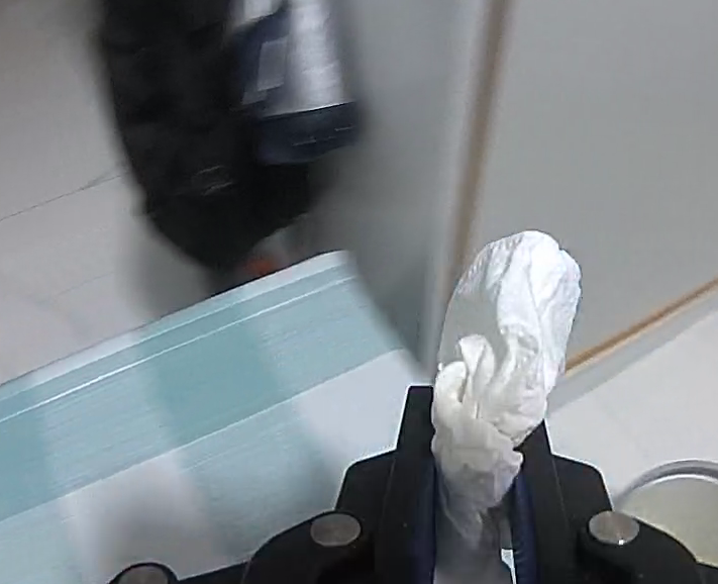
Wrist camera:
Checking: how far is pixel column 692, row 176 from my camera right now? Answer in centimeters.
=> 51.6 centimeters
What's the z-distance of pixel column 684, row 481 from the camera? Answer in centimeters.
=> 49.5 centimeters
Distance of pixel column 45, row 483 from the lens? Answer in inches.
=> 12.1 inches
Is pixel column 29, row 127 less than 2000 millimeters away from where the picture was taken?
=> yes
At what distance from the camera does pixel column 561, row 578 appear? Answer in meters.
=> 0.070 meters
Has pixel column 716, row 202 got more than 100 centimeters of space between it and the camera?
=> no
